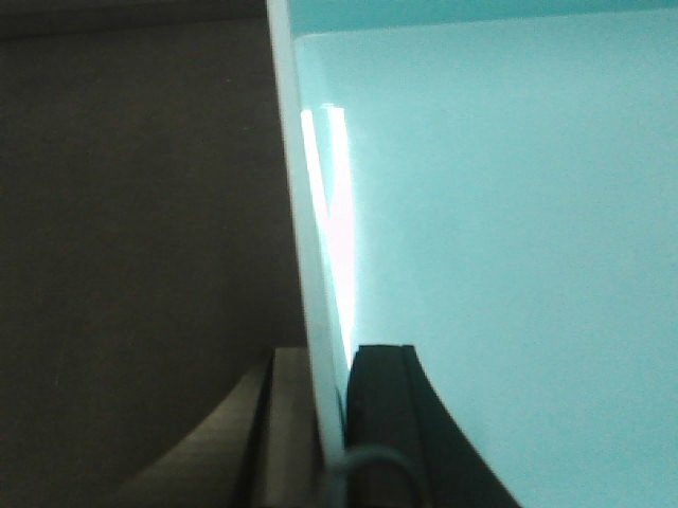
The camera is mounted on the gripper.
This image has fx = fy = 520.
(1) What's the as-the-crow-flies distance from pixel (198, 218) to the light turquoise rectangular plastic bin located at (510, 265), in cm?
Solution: The light turquoise rectangular plastic bin located at (510, 265) lies at a distance from pixel (198, 218) of about 44.6 cm.
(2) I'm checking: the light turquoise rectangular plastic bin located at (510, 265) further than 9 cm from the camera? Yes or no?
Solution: Yes.
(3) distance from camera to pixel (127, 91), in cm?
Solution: Seen from the camera, pixel (127, 91) lies at a depth of 71.9 cm.
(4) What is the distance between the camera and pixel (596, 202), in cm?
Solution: From the viewpoint of this photo, pixel (596, 202) is 21.2 cm away.
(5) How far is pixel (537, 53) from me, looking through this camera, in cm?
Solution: The depth of pixel (537, 53) is 22.8 cm.
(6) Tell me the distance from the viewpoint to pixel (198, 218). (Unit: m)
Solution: Seen from the camera, pixel (198, 218) lies at a depth of 0.592 m.
